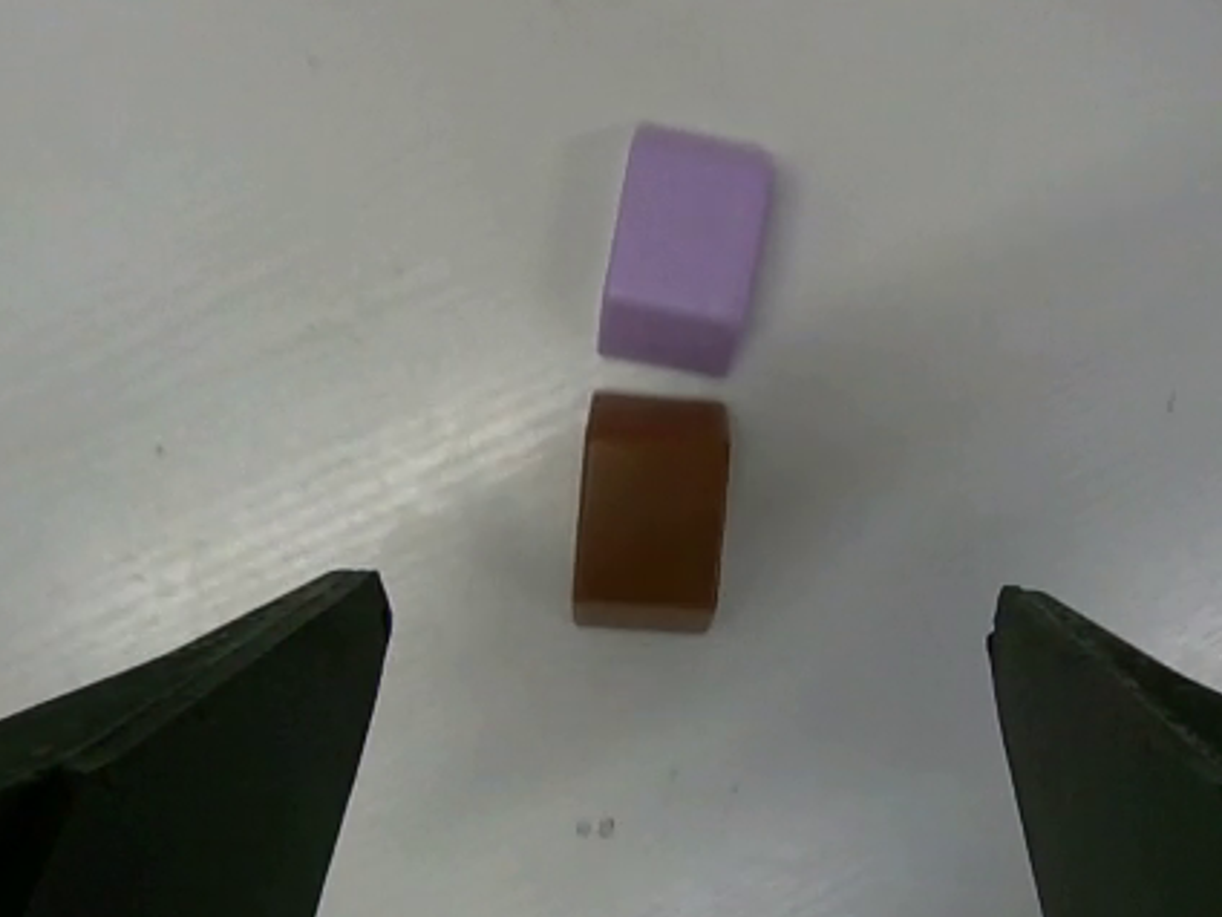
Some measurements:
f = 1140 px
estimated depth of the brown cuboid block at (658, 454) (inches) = 8.8
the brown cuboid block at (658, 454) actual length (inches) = 1.9
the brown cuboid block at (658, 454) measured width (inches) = 1.1
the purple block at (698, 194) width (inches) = 1.1
